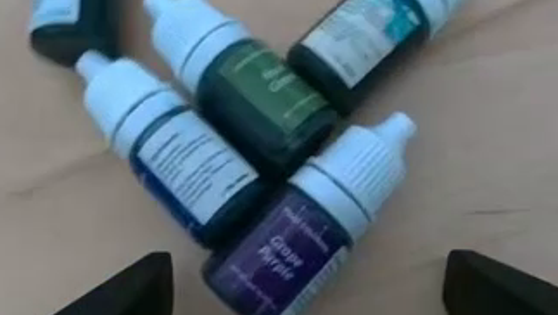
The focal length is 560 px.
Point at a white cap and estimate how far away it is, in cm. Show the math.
Position in the image: (194, 33)
Opposite edges: (161, 53), (210, 4)
Size in pixels = √((210 - 161)² + (53 - 4)²) = 69 px
Actual size ≈ 1.5 cm
Distance = focal length · actual size / size in pixels = 560 · 1.5 / 69 = 12.2 cm
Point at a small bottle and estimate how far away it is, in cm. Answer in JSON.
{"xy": [266, 276], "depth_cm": 9.9}
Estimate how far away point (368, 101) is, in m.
0.12
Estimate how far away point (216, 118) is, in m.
0.11
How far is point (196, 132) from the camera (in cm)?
10.8
